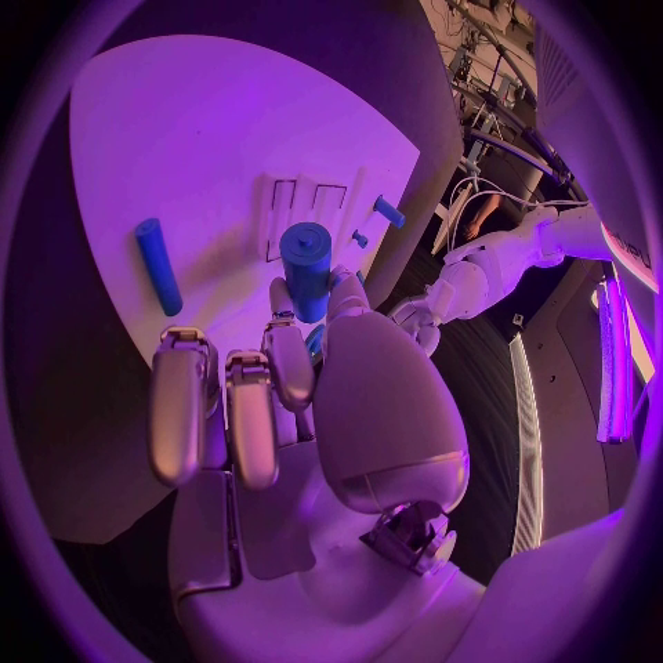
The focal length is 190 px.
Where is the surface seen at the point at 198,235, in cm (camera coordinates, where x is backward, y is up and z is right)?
(-9.6, 4.9, -8.2)

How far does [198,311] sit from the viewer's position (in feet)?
0.418

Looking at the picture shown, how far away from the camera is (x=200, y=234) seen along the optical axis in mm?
97

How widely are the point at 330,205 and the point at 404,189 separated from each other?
0.711 ft

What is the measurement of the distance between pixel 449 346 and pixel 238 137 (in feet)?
5.975

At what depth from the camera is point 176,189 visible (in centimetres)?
6.9

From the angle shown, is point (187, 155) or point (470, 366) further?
point (470, 366)

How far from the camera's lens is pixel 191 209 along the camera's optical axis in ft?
0.271

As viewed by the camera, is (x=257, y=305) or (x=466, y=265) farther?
(x=466, y=265)

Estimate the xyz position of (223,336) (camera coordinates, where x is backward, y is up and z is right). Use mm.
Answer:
(-168, -4, -103)

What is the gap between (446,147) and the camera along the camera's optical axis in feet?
1.010

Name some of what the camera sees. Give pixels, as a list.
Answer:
- blue peg [305,270]

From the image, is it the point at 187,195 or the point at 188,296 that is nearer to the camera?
the point at 187,195

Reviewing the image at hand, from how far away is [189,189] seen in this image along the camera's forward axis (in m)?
0.075

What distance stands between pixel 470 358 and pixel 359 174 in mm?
1939

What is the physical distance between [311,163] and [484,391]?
2032mm

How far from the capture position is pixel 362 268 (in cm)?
34.9

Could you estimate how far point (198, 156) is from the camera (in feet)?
0.223
